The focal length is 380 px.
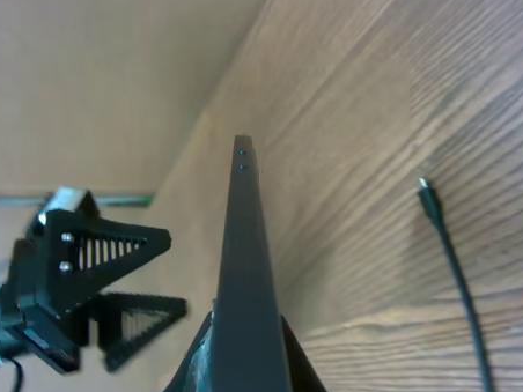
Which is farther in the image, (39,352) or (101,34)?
(101,34)

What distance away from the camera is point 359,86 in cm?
31.9

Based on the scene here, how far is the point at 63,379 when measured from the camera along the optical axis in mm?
752

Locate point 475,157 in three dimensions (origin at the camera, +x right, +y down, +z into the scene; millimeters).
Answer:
(133, -24, 234)

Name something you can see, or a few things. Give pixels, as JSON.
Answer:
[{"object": "phone", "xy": [248, 266]}]

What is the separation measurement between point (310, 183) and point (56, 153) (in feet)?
1.756

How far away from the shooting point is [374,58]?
0.305 m

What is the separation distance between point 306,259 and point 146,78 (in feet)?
1.171

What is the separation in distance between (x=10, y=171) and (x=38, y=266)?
62.4 centimetres

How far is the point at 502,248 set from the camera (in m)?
0.220

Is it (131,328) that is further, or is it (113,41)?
(113,41)

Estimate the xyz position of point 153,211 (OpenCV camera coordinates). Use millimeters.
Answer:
(-253, 35, 879)

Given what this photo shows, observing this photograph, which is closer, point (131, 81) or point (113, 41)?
point (113, 41)

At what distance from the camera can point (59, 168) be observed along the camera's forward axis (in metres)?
0.747

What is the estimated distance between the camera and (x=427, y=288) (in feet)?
0.861

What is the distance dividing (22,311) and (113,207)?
32.83 inches

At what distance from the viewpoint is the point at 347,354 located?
71 millimetres

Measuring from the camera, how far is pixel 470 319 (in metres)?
0.235
